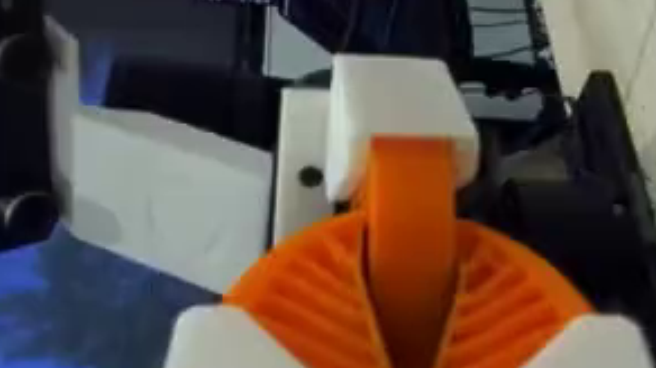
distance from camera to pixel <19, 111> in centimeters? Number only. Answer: 31.6
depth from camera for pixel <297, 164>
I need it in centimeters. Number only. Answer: 26.6
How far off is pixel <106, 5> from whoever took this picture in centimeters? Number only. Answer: 319.4
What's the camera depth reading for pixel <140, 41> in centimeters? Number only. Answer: 310.2
